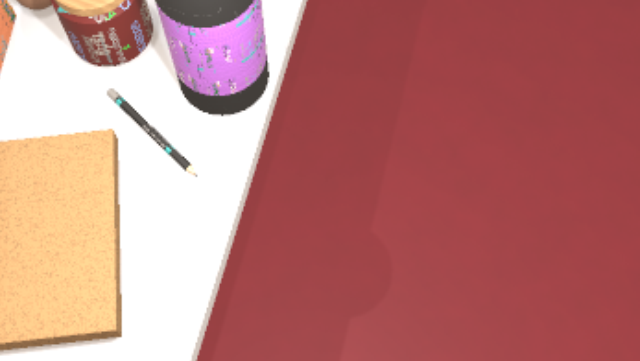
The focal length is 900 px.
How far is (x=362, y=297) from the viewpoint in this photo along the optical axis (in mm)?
1475

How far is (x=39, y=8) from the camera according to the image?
2.875ft

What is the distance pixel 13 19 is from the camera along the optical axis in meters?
0.887

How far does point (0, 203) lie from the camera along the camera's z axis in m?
0.788

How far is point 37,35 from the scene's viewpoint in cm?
88.5

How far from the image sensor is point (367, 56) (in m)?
1.650

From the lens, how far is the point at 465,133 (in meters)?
1.589
